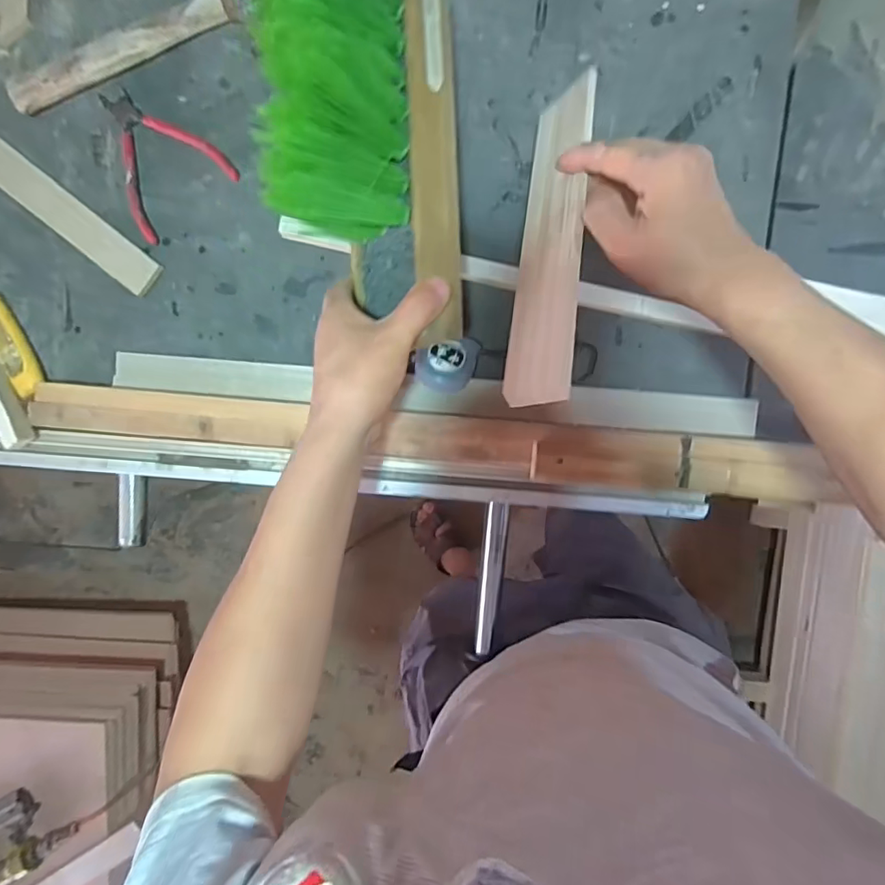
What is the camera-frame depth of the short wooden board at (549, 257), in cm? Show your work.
Opposite edges: (585, 70), (542, 405)
True size parallel to the image plane ≈ 25.1 cm
Apparent size = √((585 - 542)² + (405 - 70)²) = 338 px
Focal length ≈ 540 px
Distance = focal length × true size / apparent size = 540 × 25.1 / 338 = 40.1 cm
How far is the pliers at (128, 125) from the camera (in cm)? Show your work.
Opposite edges: (99, 95), (239, 180)
True size parallel to the image plane ≈ 16.5 cm
Apparent size = √((239 - 99)² + (180 - 95)²) = 164 px
Distance = focal length × true size / apparent size = 540 × 16.5 / 164 = 54.3 cm
